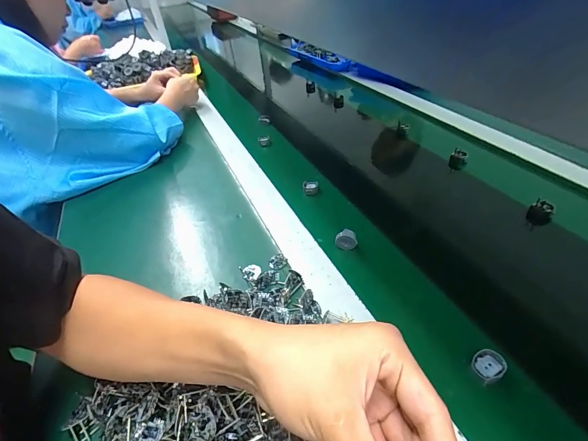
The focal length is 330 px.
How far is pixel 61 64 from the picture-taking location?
0.58 m

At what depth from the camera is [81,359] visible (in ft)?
0.91

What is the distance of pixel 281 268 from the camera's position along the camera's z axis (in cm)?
42.1

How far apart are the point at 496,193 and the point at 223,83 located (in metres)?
0.98

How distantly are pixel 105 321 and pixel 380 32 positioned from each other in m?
0.74

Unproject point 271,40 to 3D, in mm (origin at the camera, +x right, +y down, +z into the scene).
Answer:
(-106, -862, 1559)

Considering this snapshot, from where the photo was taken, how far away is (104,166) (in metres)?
0.64

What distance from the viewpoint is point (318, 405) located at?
162mm

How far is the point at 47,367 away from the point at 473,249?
2.191 feet

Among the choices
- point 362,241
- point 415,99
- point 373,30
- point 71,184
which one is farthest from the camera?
point 415,99

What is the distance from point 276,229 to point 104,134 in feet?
1.27

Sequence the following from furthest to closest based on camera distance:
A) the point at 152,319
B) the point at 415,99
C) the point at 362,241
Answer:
the point at 415,99 → the point at 362,241 → the point at 152,319

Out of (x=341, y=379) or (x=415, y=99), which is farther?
(x=415, y=99)

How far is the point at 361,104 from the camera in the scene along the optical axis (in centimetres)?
105.0

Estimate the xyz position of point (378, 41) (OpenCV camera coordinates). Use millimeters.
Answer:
(195, -414, 755)

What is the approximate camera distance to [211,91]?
3.947ft

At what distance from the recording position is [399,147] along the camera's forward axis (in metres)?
1.45

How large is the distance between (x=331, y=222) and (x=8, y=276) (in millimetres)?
374

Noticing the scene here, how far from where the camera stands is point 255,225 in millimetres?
492

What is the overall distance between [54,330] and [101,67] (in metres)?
1.19

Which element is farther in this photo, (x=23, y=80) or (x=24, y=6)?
(x=24, y=6)

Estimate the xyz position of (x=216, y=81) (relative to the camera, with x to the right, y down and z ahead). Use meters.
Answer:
(-0.288, -0.514, 1.208)
